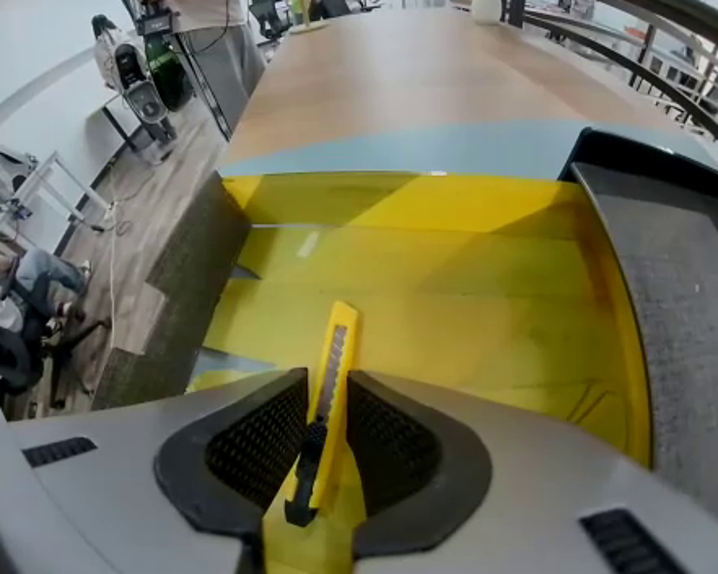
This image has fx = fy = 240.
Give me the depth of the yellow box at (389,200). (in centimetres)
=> 13.1 centimetres.
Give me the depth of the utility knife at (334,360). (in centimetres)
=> 11.7 centimetres.
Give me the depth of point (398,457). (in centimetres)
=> 7.8 centimetres.
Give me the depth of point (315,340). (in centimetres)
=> 12.7 centimetres.
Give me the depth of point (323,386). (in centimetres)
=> 11.1 centimetres.
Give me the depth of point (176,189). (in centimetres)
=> 146.7 centimetres.
